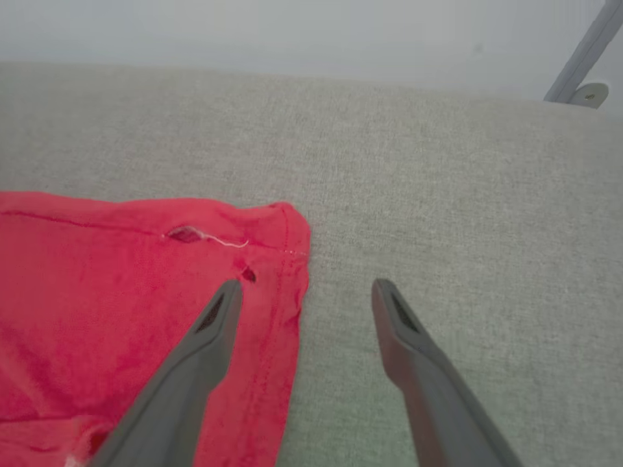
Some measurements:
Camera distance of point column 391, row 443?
5.6 in
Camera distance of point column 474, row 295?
6.8 in
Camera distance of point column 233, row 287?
3.9 in
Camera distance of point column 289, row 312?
6.4 in
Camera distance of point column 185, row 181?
8.4 in
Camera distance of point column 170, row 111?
9.9 in
